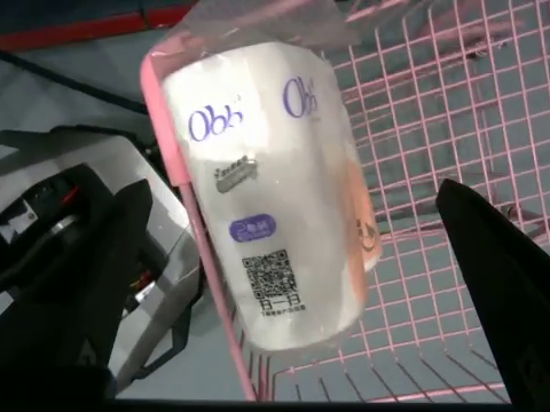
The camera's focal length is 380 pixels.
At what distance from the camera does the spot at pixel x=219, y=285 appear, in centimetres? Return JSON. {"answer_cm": 23.7}
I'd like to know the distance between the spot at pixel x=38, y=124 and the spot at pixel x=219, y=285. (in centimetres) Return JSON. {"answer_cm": 86.3}
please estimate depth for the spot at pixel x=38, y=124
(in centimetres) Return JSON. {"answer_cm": 87.1}
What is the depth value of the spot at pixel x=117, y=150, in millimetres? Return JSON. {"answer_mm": 717}
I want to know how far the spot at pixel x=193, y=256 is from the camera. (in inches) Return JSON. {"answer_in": 29.7}
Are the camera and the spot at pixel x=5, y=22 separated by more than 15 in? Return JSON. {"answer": true}
